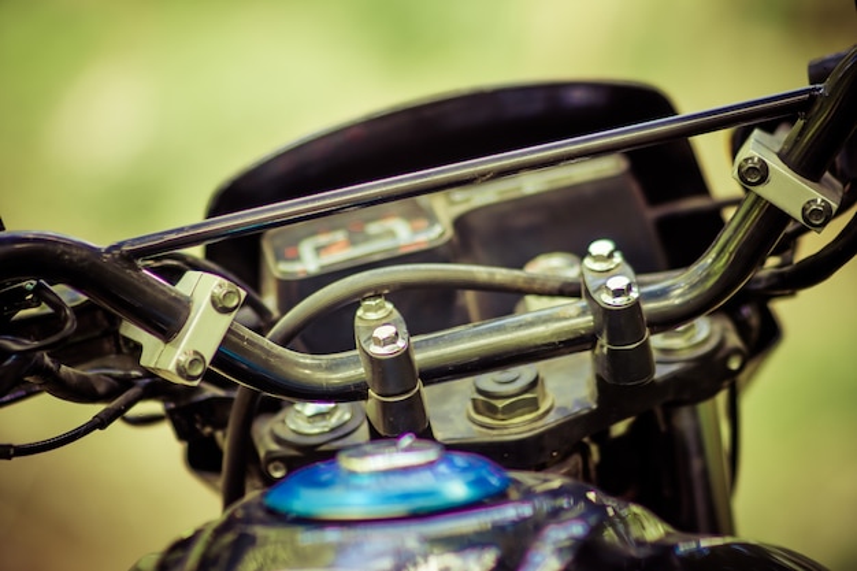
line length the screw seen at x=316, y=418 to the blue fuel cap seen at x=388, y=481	14.2 cm.
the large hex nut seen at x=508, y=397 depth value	61.6 cm.
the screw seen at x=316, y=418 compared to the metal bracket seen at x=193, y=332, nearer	The metal bracket.
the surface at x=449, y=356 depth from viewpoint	58.2 cm.
